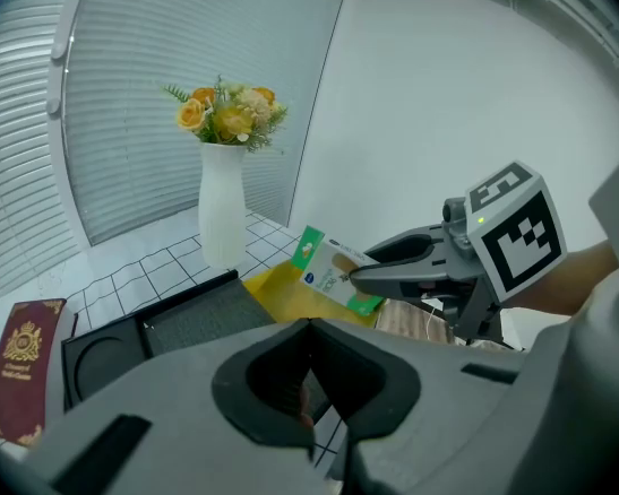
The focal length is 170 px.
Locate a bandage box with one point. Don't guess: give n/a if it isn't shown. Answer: (327,269)
